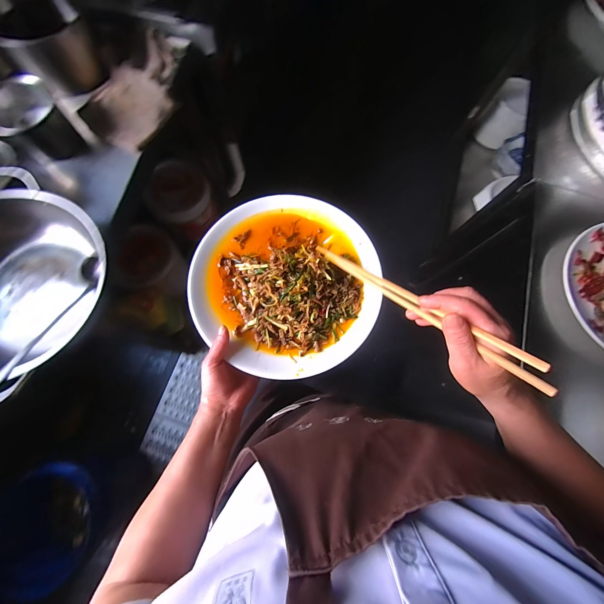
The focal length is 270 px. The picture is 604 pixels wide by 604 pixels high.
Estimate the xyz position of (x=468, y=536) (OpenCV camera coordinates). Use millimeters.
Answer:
(102, 143, 165)

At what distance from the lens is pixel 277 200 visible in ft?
1.528

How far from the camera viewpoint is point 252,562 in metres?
0.161

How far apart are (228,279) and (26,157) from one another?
602 mm

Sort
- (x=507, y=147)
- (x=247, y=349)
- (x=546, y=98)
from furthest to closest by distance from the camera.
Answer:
(x=507, y=147)
(x=546, y=98)
(x=247, y=349)

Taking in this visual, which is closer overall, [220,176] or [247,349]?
[247,349]

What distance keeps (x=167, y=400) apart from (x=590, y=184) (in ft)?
5.239

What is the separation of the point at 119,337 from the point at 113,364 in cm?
11.4

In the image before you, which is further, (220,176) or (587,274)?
(220,176)

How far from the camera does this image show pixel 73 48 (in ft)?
2.046

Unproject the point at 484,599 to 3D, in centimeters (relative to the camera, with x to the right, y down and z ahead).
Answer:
(9.0, 14.6, 13.2)

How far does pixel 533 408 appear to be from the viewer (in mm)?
268

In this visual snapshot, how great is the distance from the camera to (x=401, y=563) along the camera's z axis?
0.491 ft

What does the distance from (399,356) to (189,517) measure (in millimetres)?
799

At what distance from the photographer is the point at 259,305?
409 mm

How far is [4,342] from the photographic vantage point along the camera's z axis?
19.68 inches

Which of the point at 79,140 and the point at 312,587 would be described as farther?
the point at 79,140

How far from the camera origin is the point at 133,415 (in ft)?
3.902

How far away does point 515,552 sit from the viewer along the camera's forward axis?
0.156 meters

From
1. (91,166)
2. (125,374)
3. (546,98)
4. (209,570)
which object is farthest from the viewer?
(125,374)

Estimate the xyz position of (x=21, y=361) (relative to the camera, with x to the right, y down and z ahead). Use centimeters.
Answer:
(-44.7, 9.4, 42.9)

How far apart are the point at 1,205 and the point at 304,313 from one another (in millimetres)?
603

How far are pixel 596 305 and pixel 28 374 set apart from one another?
3.345 feet
